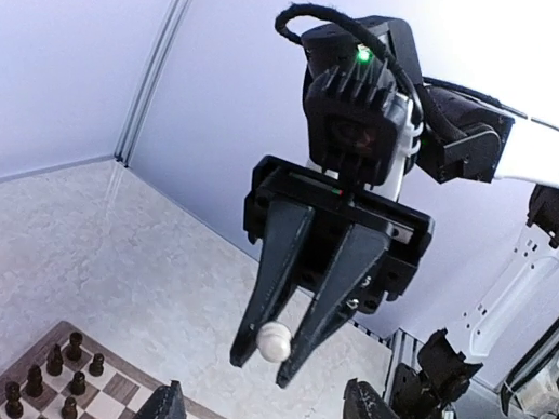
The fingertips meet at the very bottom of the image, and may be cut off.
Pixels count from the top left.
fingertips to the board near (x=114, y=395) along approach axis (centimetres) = 15.6
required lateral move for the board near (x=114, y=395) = left
